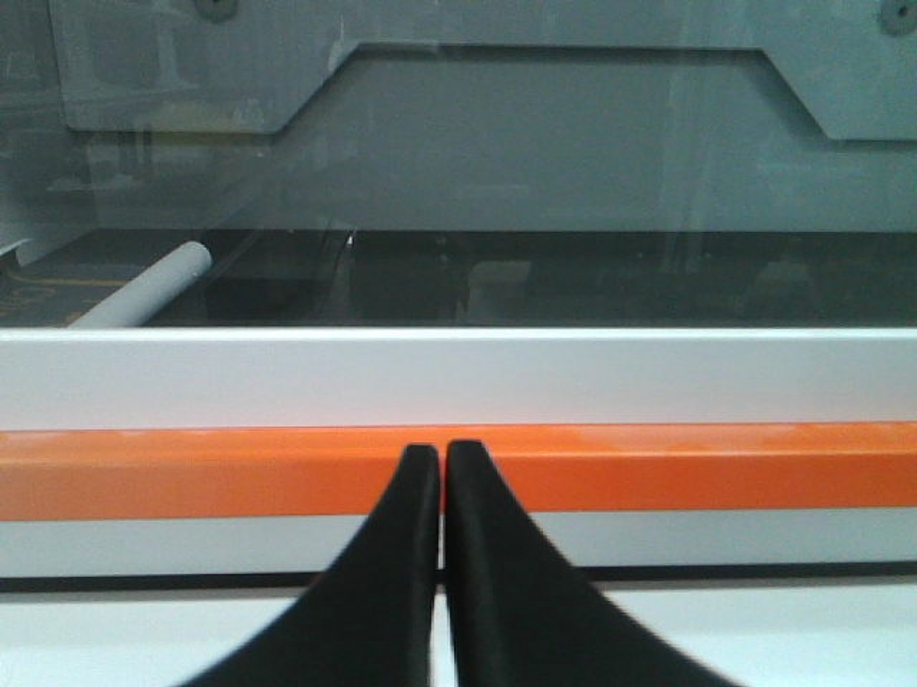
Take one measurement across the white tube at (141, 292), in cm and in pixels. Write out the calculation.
Real size ≈ 3.4 cm
Opposite edges: (132, 279), (155, 311)
Apparent size = √((155 - 132)² + (311 - 279)²) = 39 px
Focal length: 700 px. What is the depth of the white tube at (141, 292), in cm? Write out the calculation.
Depth = focal length × real size / apparent size = 700 × 3.4 / 39 = 61.0 cm
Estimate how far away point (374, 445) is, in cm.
24.6
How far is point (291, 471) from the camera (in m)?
0.24
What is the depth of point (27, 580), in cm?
27.4
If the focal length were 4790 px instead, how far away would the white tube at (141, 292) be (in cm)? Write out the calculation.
Depth = focal length × real size / apparent size = 4790 × 3.4 / 39 = 417.6 cm
